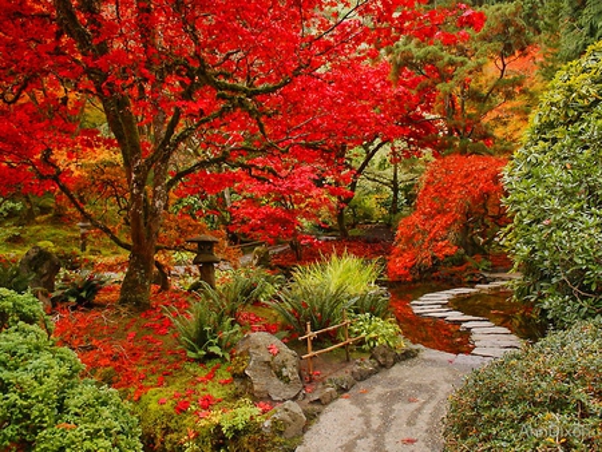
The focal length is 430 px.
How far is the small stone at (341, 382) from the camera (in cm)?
486.7
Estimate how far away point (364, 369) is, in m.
5.211
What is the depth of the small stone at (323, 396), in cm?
460.5
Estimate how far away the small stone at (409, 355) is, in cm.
566.8
